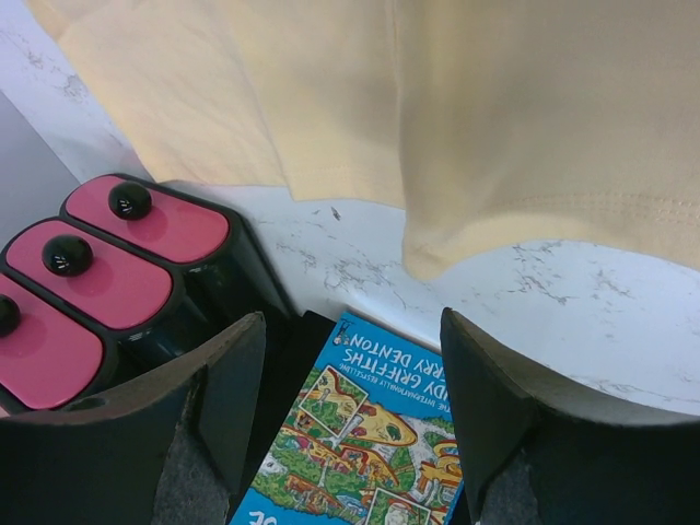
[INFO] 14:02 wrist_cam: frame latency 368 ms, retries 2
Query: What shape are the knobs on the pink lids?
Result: The knobs are round, like small balls.
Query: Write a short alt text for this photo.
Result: A robot gripper's view of a pale yellow cloth, a colourful book and black containers with pink lids on a white marbled surface.
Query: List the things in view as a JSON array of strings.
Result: ["pale yellow cloth", "blue illustrated book", "black containers with pink lids", "white marbled surface", "black gripper fingers"]
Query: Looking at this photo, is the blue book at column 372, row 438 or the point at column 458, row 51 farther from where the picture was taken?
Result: blue book at column 372, row 438
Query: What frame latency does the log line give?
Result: The log line gives a frame latency of 368 ms.
